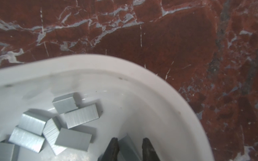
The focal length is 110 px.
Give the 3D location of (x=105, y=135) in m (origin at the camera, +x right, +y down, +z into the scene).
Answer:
(-0.022, 0.047, 0.103)

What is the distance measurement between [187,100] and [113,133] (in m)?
0.079

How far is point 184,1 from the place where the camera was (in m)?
0.118

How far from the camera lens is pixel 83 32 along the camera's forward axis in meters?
0.108

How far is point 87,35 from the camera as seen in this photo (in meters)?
0.109

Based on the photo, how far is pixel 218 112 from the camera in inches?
4.60

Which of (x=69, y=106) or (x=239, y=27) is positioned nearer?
(x=69, y=106)

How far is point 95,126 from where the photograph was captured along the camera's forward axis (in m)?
0.103

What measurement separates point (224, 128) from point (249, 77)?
58mm

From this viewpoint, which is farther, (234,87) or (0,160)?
(234,87)

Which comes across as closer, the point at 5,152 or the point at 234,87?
the point at 5,152

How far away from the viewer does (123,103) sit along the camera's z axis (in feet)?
0.345

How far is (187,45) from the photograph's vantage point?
11.7 centimetres

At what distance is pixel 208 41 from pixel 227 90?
2.05 inches

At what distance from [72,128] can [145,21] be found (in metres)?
0.117

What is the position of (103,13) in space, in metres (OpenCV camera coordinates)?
(-0.025, -0.062, 0.111)

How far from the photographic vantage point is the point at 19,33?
0.104 metres

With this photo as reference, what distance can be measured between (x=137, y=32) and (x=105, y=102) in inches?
2.81

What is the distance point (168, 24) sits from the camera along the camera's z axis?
4.56 inches

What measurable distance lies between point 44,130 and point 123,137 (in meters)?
0.068

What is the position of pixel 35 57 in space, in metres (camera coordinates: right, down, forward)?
(-0.086, -0.020, 0.104)
